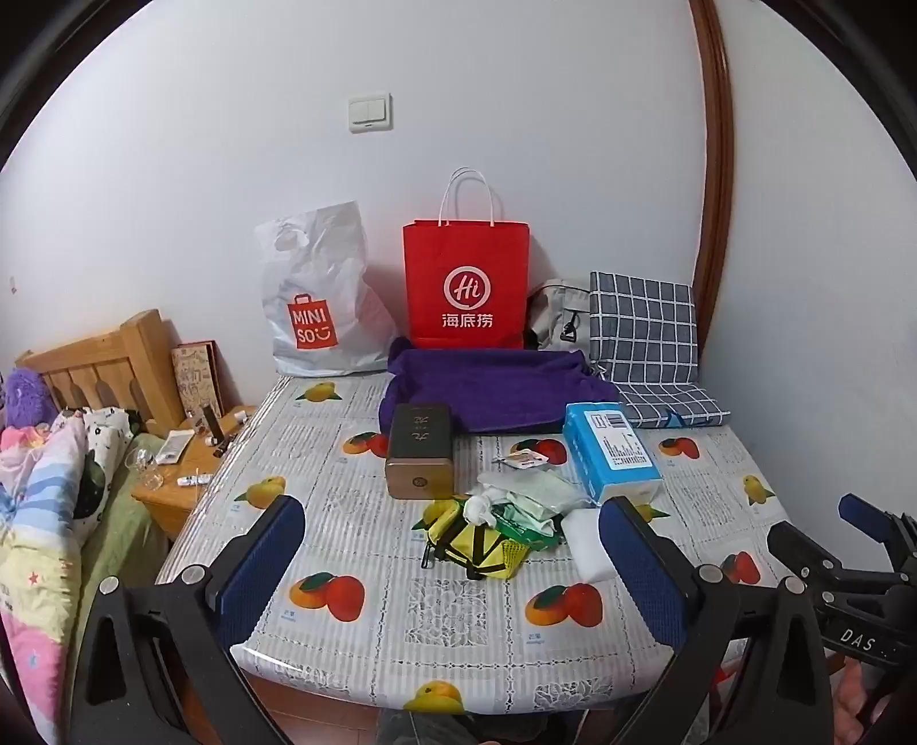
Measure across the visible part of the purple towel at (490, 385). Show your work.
True span ≈ 38.0 cm
Endpoints: (389, 385), (615, 387)
Span in the image = √((615 - 389)² + (387 - 385)²) = 226 px
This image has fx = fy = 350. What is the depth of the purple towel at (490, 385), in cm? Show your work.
Distance from the camera = focal length × true span / span in the image = 350 × 38.0 / 226 = 58.8 cm
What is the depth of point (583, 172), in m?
0.604
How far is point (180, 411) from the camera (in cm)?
80.6
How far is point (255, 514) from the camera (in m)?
0.387
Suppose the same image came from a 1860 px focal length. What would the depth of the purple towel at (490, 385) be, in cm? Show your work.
Distance from the camera = focal length × true span / span in the image = 1860 × 38.0 / 226 = 312.7 cm
